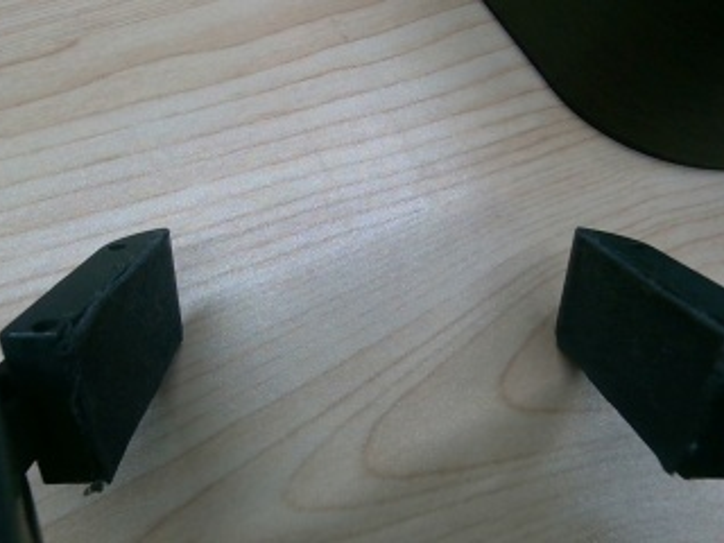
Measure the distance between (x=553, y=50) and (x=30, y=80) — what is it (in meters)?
0.136

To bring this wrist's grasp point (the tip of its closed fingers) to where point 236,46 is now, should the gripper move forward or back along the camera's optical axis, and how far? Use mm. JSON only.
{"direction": "forward", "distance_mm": 21}

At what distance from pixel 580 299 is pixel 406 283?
3.4 cm

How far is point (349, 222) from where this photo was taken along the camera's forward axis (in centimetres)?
11.2

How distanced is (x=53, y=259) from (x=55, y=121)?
0.040 metres

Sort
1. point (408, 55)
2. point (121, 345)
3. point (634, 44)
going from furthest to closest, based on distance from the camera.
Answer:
point (408, 55), point (634, 44), point (121, 345)

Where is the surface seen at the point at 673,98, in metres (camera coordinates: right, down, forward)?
(0.067, -0.038, 0.110)

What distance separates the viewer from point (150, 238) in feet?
0.273

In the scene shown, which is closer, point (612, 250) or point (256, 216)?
point (612, 250)

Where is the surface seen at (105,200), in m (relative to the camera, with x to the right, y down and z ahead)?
(-0.060, -0.017, 0.111)

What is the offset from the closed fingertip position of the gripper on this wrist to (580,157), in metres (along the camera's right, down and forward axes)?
(0.049, -0.030, 0.011)

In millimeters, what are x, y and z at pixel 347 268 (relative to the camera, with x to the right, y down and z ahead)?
(-3, -1, 107)

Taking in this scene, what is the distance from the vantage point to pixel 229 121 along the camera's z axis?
12.2 centimetres

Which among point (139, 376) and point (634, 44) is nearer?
point (139, 376)

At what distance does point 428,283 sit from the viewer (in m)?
0.107

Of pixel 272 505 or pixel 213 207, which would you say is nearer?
pixel 272 505

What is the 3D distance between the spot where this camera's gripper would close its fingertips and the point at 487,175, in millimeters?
37

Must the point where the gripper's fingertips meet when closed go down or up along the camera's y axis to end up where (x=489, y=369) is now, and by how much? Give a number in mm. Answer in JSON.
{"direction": "down", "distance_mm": 18}

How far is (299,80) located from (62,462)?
103mm

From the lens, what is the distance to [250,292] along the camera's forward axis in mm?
104

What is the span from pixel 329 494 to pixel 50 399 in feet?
0.164

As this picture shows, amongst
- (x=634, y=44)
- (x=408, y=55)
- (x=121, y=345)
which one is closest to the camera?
(x=121, y=345)

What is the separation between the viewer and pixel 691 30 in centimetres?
9.8

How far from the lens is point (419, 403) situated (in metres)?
0.096

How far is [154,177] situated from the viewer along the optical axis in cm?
11.4

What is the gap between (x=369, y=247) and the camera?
0.360ft
